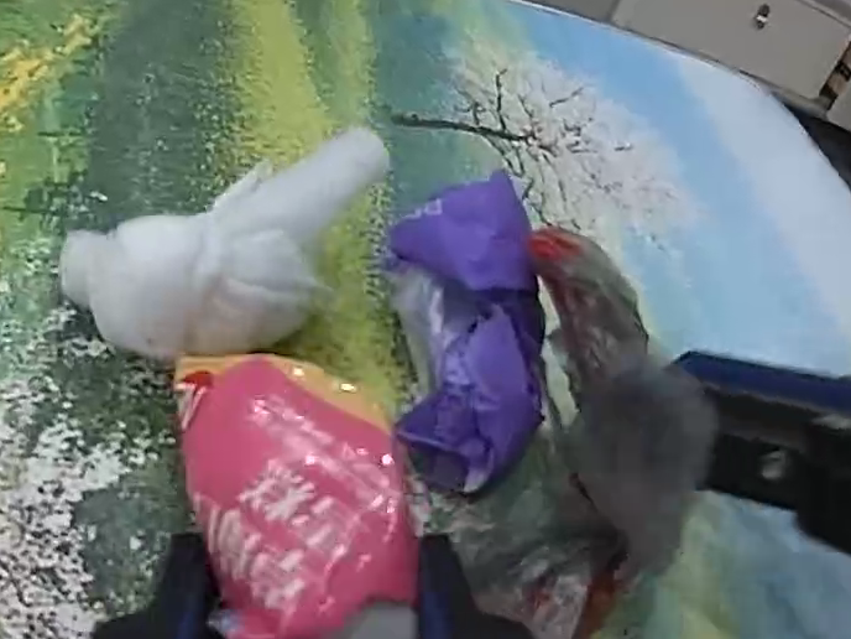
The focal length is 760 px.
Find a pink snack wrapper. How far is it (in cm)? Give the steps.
Pixel: (293, 463)
Endpoints: (197, 521), (405, 474)
Span in the image = √((405 - 197)² + (521 - 474)²) = 213 px
True span ≈ 3.2 cm
Distance = focal length × true span / span in the image = 760 × 3.2 / 213 = 11.4 cm
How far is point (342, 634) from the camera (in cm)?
10.5
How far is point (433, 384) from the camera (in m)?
0.148
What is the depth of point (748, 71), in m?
1.326
